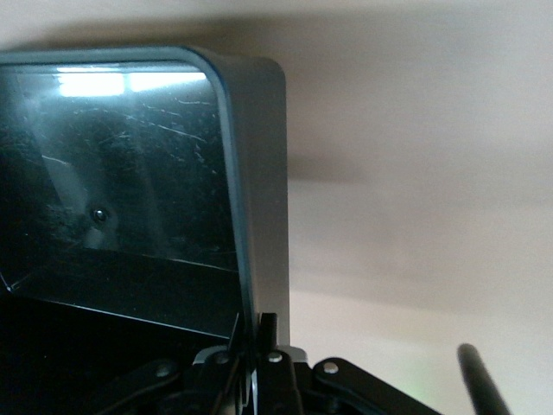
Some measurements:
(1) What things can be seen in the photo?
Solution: A dark, scratched, box-like container, a black gripper with metal screws, and a dark rod-like object against a pale surface.
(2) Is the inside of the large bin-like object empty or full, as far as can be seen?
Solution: It looks empty
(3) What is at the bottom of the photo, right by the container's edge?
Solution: The black gripper
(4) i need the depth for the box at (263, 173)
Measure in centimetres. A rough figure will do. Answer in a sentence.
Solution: By my estimate, the box at (263, 173) is 14 cm from the camera.
